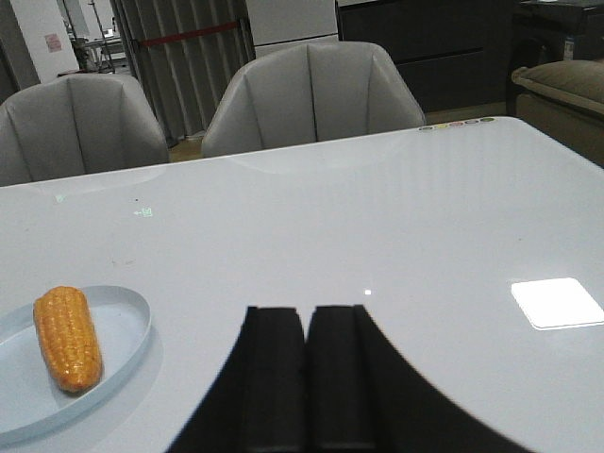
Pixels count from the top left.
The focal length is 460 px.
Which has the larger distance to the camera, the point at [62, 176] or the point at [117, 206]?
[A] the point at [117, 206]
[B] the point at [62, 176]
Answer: B
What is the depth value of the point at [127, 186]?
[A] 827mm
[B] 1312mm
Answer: A
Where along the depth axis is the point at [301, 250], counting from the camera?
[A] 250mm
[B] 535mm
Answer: B
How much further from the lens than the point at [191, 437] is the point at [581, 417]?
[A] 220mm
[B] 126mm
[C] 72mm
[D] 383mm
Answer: A
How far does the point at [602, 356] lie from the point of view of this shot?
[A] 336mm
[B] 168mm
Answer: A
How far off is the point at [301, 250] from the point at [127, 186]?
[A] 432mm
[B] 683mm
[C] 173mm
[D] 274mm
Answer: A
